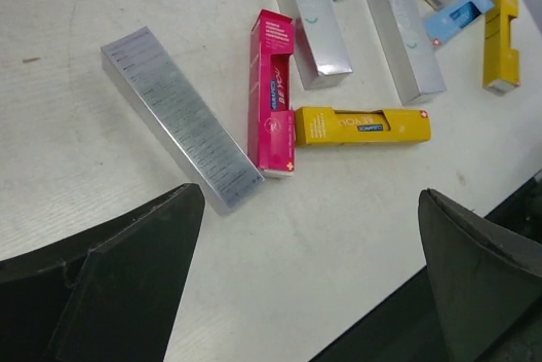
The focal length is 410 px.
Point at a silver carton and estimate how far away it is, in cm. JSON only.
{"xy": [143, 71], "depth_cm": 33.4}
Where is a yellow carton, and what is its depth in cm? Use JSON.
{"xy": [322, 125], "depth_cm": 40.6}
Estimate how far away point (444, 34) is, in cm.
52.2
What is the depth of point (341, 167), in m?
0.442
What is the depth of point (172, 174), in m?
0.362
